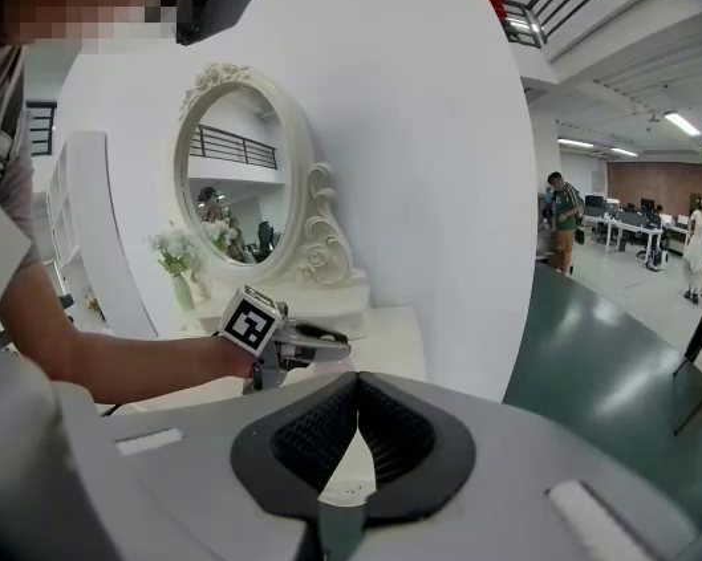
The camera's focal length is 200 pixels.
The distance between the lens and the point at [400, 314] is 0.57 m.
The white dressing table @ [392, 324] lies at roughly 0.54 m from the camera.
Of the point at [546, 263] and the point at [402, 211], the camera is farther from the point at [546, 263].
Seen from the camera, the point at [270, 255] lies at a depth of 0.60 m.
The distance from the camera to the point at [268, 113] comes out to 0.43 m.
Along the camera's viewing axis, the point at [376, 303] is 0.61 m out.
